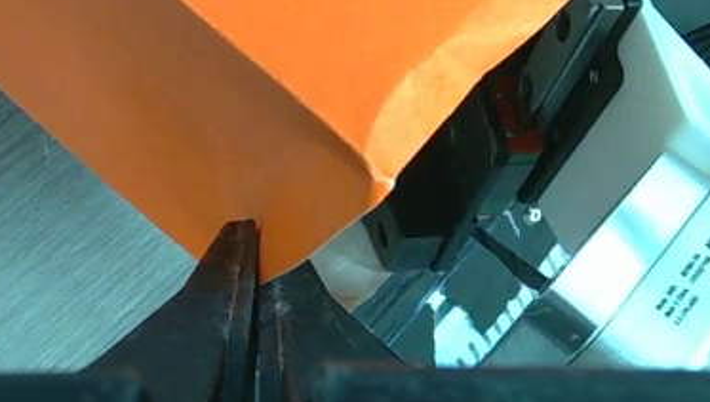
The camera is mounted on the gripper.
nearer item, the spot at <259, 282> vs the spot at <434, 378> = spot at <434, 378>
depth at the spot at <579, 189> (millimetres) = 167
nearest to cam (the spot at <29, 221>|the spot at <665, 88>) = spot at <665, 88>
